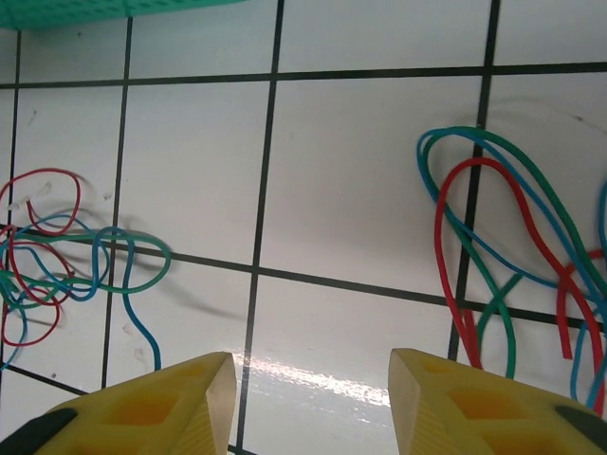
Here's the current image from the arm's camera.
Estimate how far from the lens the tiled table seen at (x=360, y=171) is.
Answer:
6.9 inches
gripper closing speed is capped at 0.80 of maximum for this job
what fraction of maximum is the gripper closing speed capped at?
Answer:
0.80 of maximum
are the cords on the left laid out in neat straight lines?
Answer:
no, they're in a loopy tangle.
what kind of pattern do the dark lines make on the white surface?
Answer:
a grid of tiles
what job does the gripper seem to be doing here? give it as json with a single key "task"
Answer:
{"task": "picking up or sorting colored cords"}
